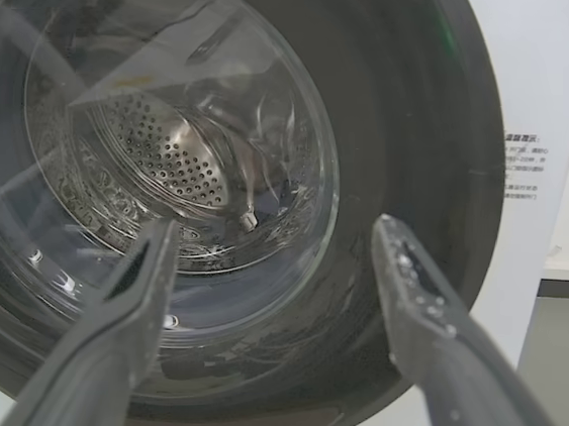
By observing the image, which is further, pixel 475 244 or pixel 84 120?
pixel 84 120

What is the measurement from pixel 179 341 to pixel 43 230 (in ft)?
0.51

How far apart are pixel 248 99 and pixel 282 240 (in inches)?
4.60

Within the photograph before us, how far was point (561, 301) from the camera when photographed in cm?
92.6

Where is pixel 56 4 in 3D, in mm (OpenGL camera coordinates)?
(-161, 147, -341)

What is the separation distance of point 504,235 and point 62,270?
360 mm

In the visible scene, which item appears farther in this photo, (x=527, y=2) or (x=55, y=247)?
(x=55, y=247)

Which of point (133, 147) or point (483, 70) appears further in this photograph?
point (133, 147)

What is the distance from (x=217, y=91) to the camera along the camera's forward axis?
38.4 cm

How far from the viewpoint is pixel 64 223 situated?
0.44m

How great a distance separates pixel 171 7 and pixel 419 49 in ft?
0.59

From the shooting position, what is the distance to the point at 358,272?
1.121ft

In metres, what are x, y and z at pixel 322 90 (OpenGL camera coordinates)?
(0.023, 0.074, -0.299)

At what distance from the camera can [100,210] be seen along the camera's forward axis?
448mm

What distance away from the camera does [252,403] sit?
399 mm

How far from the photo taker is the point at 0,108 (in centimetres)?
38.4

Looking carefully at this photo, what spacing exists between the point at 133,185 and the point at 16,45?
0.14 meters

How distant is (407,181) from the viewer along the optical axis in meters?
0.30

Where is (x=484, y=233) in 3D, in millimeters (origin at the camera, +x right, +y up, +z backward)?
(115, -12, -291)

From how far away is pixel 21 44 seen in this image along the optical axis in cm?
35.9

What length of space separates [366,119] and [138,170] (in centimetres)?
22.4
